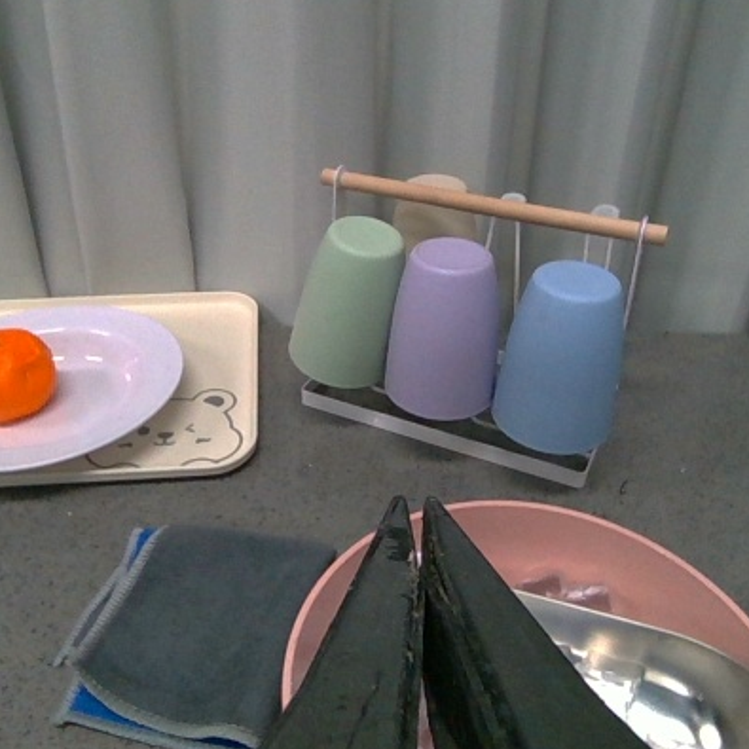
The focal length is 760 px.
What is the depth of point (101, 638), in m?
0.409
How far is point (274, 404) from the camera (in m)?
0.627
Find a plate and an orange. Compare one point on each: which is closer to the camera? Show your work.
Plate: at (114, 380), depth: about 64.6 cm
Orange: at (2, 372), depth: about 56.5 cm
Compare the depths: 56.5 < 64.6
Closer to the camera: orange
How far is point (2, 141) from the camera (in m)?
0.663
